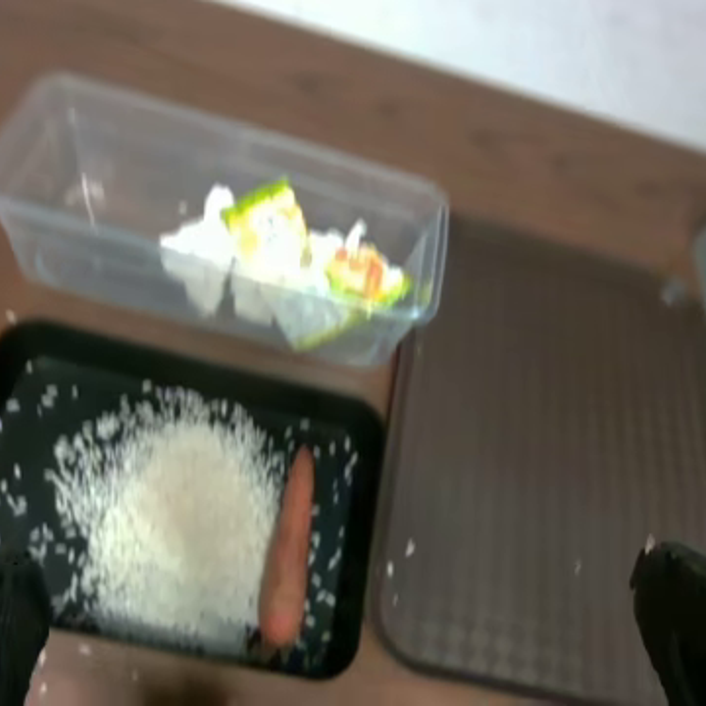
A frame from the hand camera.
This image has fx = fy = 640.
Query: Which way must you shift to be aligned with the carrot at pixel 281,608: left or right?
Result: Left.
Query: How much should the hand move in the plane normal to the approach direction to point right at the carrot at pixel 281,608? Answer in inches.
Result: 1in left, 9in down.
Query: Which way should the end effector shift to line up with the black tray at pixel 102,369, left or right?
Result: Left.
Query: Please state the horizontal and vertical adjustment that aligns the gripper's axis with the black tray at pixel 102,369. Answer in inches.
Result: 7in left, 6in down.
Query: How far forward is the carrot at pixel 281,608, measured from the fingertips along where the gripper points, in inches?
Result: 8in.
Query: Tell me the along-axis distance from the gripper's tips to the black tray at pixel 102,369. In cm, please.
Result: 34cm.
